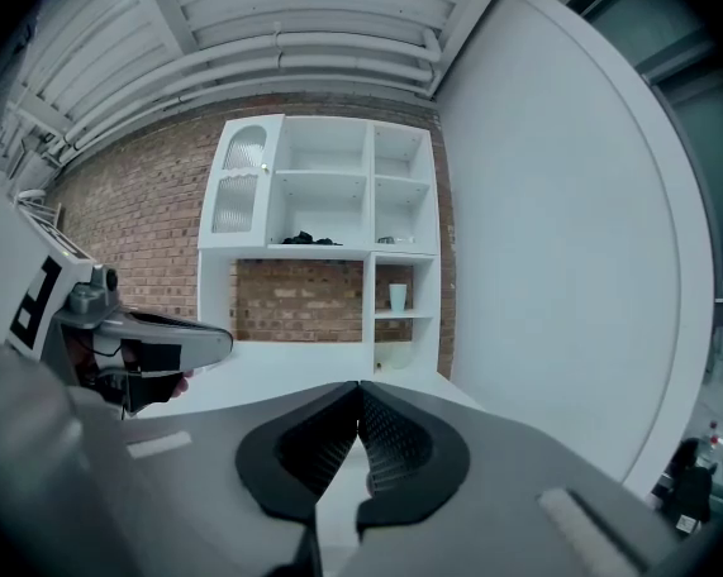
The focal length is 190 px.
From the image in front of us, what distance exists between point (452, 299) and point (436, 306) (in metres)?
0.448

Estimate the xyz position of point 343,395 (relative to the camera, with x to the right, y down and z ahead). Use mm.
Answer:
(-10, 58, 95)

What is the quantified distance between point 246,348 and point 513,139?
164.3 cm

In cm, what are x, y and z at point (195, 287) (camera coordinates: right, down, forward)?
(-95.6, -0.7, 90.5)

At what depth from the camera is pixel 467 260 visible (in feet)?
3.352

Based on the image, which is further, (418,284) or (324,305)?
(324,305)

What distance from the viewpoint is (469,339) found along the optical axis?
3.255 ft

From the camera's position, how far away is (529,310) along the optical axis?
0.619m

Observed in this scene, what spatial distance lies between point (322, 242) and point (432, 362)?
73.2 centimetres

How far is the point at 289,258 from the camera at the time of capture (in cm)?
99.4

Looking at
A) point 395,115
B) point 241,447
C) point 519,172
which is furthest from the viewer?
point 395,115

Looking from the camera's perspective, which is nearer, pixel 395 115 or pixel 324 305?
pixel 324 305

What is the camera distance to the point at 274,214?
0.736 metres

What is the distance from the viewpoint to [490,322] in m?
0.835

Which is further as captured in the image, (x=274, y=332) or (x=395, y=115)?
(x=395, y=115)

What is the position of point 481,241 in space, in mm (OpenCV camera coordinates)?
(635, -254, 901)

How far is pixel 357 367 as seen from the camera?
0.838m

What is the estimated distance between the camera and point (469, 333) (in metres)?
0.993

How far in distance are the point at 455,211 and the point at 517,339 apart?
84.6cm

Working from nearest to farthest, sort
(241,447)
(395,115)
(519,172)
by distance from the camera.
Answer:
(241,447), (519,172), (395,115)

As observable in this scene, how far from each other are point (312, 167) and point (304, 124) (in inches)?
9.38

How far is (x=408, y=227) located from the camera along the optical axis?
3.306 ft

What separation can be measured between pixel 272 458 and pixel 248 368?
2.919 ft
